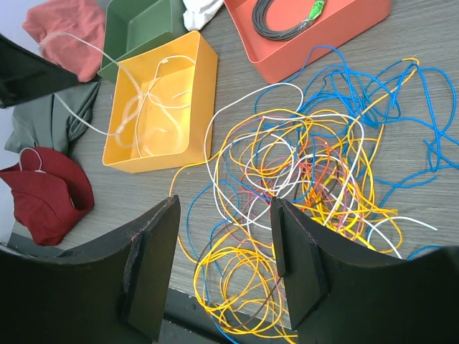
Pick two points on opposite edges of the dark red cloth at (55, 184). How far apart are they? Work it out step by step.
Actual span ≈ 16.4 cm
Edges: (16, 219), (77, 165)
Span in the image = √((77 − 16)² + (219 − 165)²) = 81 px
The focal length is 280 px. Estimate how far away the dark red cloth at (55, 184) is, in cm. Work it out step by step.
Depth = focal length × actual span ÷ span in the image = 280 × 16.4 ÷ 81 = 56.7 cm
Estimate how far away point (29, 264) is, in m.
0.042
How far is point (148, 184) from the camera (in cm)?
48.1
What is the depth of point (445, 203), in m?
0.274
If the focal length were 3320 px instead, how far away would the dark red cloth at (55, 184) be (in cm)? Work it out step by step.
Depth = focal length × actual span ÷ span in the image = 3320 × 16.4 ÷ 81 = 672.2 cm
